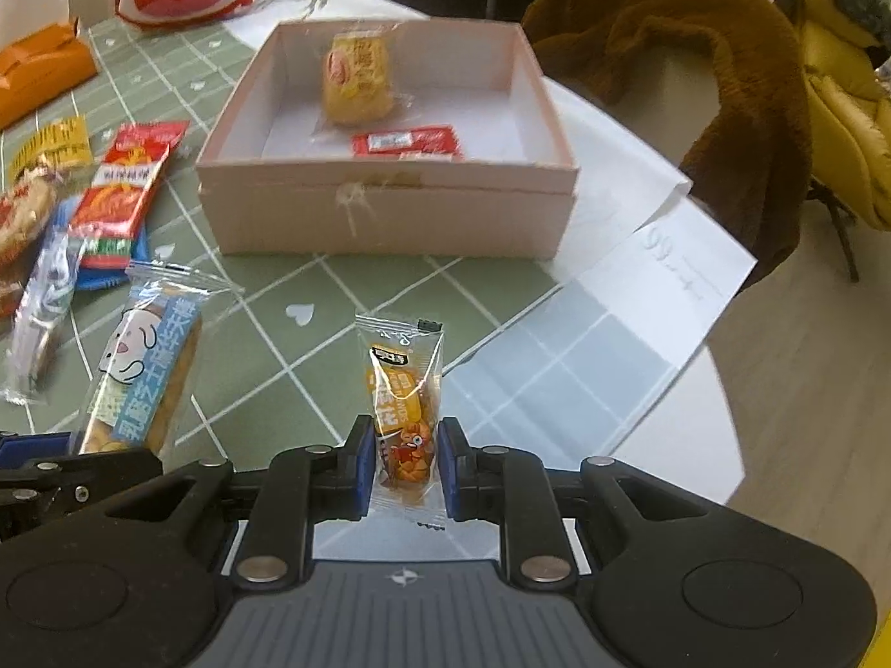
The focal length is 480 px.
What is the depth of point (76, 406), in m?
0.222
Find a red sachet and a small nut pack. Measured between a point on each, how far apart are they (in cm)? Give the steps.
Red sachet: at (405, 142), depth ≈ 33.1 cm
Small nut pack: at (405, 399), depth ≈ 14.4 cm
Gap across the image ≈ 15.0 cm
Depth gap = 33.1 − 14.4 = 18.7 cm
Straight-line distance = √(gap across the image² + depth gap²) = √(15.0² + 18.7²) = 24.0 cm
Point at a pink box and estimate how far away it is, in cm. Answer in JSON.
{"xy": [385, 213], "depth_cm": 25.2}
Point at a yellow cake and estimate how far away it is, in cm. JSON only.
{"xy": [356, 78], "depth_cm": 31.9}
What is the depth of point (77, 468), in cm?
11.4
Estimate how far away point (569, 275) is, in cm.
27.4
